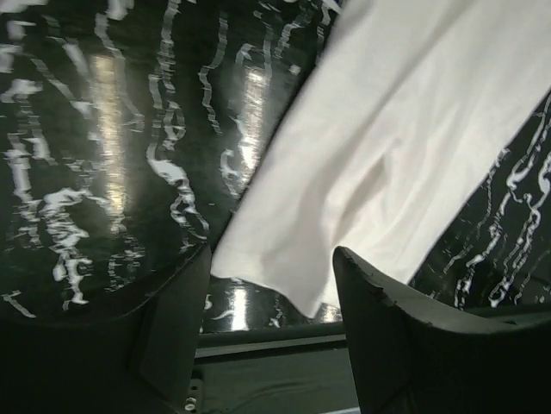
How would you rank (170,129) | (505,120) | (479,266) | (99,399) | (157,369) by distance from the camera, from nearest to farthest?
(99,399) → (157,369) → (170,129) → (505,120) → (479,266)

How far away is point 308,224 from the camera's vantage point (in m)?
0.303

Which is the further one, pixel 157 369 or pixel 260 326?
pixel 260 326

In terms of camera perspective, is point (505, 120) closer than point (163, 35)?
No

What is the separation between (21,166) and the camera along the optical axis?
0.763ft

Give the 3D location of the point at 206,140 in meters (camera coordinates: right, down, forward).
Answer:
(-0.054, -0.053, 0.255)

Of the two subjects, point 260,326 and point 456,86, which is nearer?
point 456,86

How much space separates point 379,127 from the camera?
0.273 metres

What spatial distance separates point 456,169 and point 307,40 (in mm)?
185

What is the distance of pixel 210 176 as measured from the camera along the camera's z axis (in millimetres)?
269

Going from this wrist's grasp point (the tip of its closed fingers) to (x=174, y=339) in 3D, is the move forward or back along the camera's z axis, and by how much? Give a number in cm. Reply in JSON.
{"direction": "back", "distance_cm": 5.2}

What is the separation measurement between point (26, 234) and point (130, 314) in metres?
0.243

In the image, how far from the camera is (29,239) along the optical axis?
25.6cm

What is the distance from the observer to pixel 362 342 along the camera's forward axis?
0.107 meters

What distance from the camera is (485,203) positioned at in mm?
354

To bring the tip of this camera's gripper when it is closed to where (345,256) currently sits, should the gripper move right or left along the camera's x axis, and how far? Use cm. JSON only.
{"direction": "right", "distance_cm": 3.0}

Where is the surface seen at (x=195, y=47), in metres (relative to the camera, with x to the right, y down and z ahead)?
(-0.055, -0.110, 0.225)

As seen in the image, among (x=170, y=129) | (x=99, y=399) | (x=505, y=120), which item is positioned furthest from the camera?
(x=505, y=120)

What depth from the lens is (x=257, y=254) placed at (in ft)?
1.023

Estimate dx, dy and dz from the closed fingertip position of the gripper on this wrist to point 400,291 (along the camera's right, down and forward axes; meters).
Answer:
(0.036, 0.003, -0.057)

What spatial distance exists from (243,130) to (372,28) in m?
0.121

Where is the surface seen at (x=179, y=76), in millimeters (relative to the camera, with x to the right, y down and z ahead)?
(-67, -92, 231)

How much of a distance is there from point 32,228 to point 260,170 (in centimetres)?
18.0

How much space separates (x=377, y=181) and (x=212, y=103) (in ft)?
0.503

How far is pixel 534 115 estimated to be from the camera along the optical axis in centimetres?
31.6

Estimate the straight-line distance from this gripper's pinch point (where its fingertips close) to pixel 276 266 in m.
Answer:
0.179

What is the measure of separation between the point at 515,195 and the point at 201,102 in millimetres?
338
